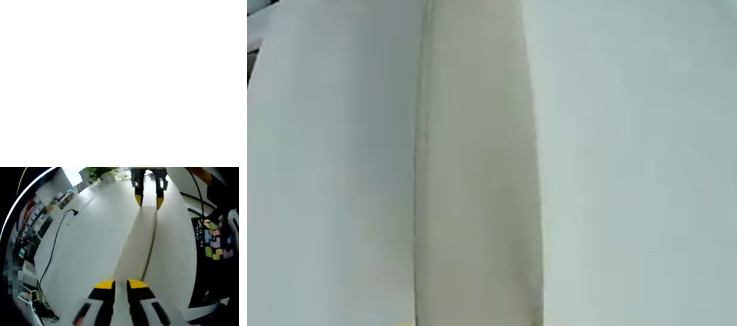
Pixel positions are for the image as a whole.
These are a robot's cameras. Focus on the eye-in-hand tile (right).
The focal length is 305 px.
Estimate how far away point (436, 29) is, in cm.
14.2
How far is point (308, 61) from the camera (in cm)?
17.1
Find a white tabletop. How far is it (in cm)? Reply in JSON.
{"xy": [655, 167], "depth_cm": 16.9}
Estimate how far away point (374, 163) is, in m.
0.161
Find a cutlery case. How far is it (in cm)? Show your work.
Location: (478, 160)
Edge pixels: (416, 163), (537, 163)
Size in the image = 537 - 416 = 121 px
True size ≈ 5.4 cm
Distance from the camera = focal length * true size / size in the image = 305 * 5.4 / 121 = 13.6 cm
